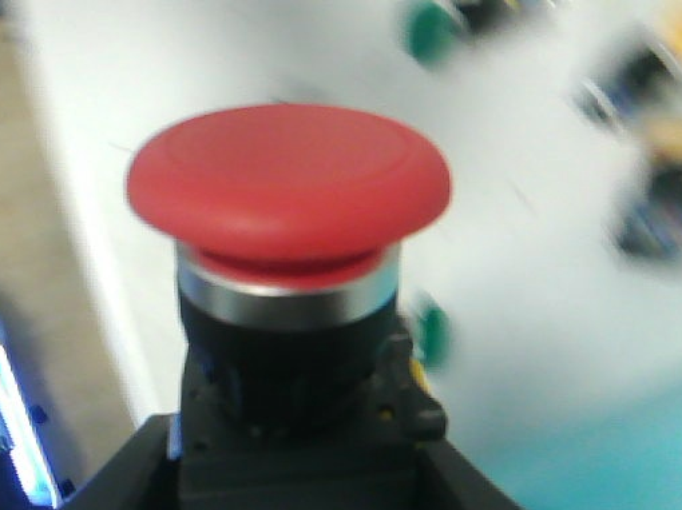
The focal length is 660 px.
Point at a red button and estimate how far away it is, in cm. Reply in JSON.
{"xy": [270, 187], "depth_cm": 6.9}
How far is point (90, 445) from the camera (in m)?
1.014
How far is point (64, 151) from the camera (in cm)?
33.2
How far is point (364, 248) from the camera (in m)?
0.070
